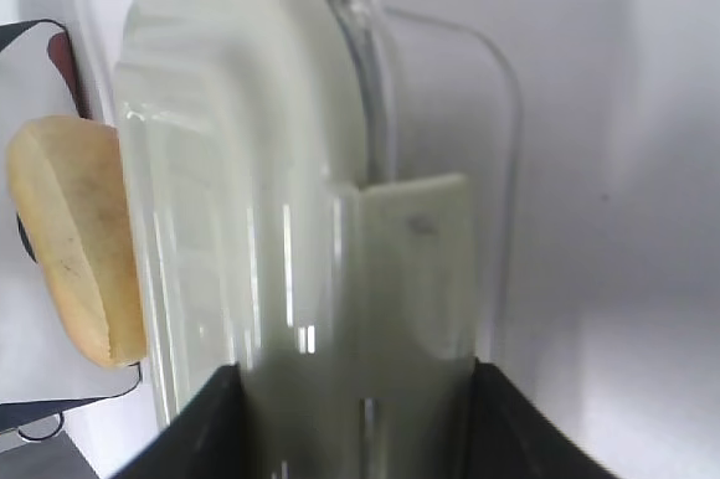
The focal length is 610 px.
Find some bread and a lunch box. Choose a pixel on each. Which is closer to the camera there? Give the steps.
Bread: pixel (75, 247), depth ~ 24.9 cm
Lunch box: pixel (283, 247), depth ~ 9.5 cm
Compare the depths: 9.5 < 24.9
Closer to the camera: lunch box
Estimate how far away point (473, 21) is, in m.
0.137
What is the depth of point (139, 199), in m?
0.139
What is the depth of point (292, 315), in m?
0.097
